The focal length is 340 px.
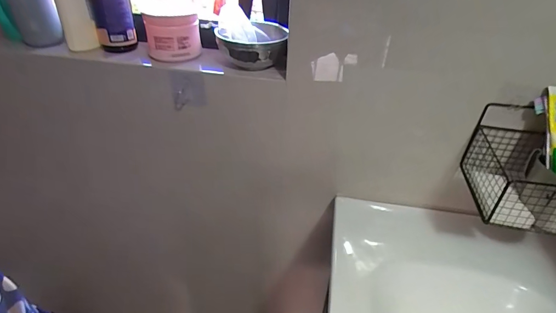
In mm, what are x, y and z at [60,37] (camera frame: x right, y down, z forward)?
(-436, -237, 678)

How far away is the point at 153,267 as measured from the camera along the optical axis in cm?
110.6

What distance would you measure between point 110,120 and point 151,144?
3.96 inches

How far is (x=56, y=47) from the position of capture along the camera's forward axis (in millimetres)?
685

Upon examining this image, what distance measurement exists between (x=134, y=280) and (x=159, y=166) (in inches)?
19.74

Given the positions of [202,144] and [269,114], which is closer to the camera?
[269,114]

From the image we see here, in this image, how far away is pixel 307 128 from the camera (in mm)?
698

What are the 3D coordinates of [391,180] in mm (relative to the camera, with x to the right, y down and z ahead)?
(231, 50, 692)

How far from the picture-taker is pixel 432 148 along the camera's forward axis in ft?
2.091

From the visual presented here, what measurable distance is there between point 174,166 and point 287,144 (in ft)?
1.021

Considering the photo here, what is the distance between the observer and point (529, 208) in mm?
474

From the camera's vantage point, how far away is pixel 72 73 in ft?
2.308

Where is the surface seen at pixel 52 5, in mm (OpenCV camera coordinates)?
(-437, -291, 657)

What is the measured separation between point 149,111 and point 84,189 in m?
0.414

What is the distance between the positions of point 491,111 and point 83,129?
0.852 metres

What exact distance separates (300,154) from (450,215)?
0.328m

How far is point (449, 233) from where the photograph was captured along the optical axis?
64.1 cm

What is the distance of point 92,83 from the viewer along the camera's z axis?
2.322 feet

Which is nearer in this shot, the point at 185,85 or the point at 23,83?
the point at 185,85

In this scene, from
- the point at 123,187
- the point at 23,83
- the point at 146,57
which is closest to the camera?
the point at 146,57

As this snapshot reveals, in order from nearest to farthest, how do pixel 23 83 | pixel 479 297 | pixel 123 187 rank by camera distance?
pixel 479 297 → pixel 23 83 → pixel 123 187

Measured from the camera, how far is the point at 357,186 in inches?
28.29

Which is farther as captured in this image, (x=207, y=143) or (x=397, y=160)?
(x=207, y=143)
